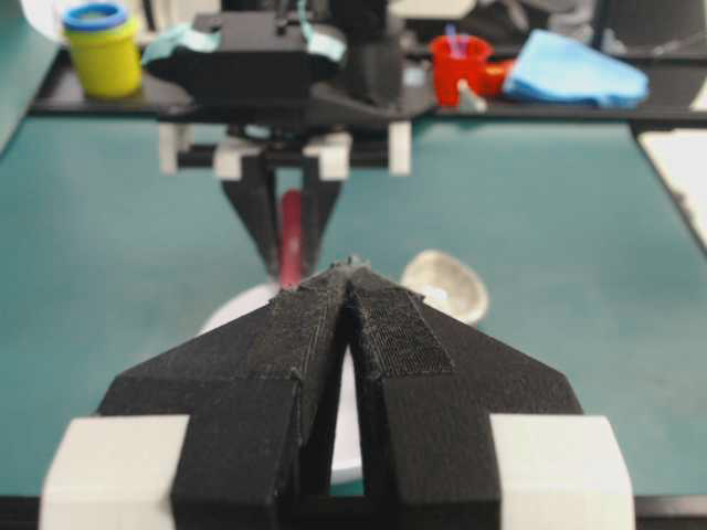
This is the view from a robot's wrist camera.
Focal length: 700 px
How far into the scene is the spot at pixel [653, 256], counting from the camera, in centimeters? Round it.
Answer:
about 57 cm
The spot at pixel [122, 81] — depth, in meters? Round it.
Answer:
about 0.78 m
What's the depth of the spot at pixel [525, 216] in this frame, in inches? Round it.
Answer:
about 24 in
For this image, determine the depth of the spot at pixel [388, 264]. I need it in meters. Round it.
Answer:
about 0.56 m
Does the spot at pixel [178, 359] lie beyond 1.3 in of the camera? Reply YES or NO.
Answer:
YES
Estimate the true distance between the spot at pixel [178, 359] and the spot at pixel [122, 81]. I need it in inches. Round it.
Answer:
about 30 in
